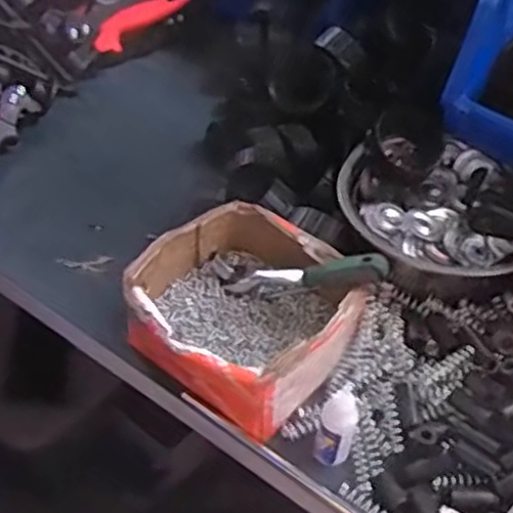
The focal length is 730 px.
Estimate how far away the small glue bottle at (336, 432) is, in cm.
51.7
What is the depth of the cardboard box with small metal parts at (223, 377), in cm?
57.8
